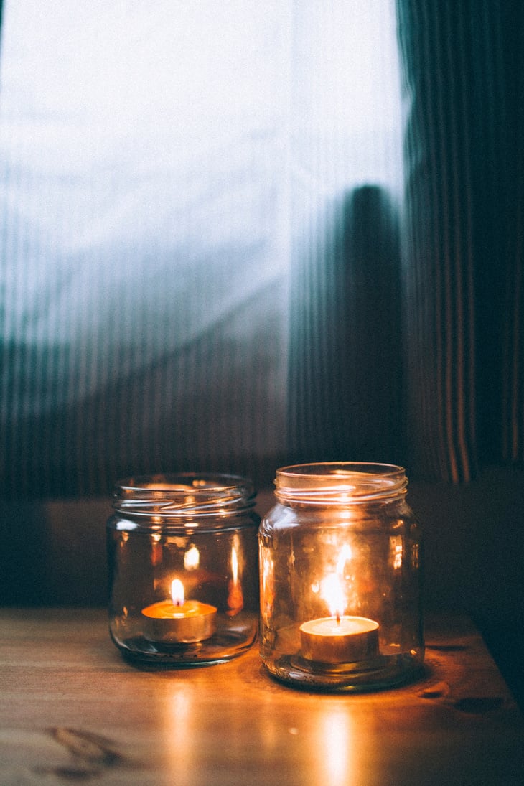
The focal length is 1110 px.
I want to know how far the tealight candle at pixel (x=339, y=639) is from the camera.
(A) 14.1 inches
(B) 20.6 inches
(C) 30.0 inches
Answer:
B
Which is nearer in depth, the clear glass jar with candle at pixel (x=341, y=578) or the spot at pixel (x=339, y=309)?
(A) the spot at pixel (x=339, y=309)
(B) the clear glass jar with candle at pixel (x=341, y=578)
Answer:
B
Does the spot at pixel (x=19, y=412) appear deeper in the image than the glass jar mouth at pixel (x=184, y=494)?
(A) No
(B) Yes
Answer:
B
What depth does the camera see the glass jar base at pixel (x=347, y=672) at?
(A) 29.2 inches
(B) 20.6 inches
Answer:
B
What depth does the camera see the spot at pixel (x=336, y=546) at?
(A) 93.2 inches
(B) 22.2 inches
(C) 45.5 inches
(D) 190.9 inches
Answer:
B
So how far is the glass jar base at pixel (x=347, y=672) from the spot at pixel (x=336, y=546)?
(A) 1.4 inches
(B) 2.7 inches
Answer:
B
